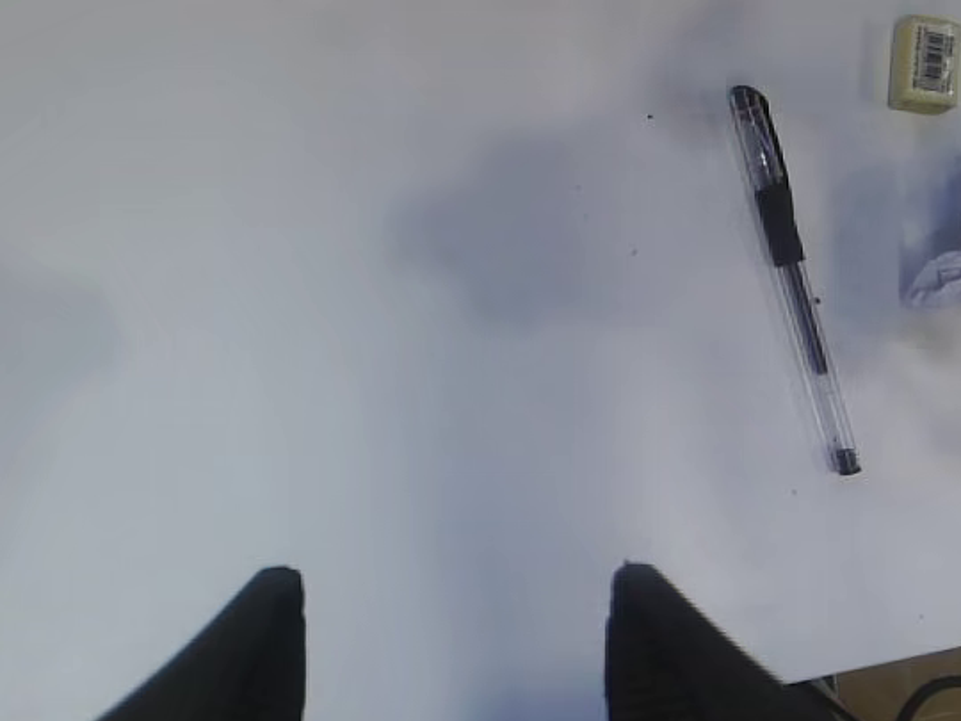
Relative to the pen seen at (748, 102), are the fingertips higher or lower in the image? lower
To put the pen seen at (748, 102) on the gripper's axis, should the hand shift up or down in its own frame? up
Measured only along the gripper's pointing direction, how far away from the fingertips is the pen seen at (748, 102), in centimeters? 24.4
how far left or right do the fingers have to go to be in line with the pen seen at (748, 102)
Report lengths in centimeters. right by 11.0
